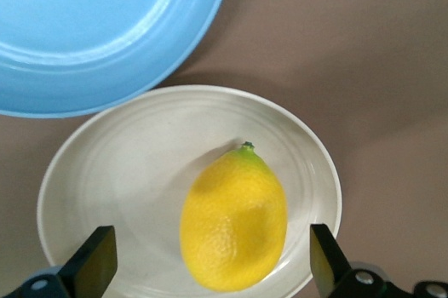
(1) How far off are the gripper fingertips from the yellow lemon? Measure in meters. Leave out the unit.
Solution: 0.025
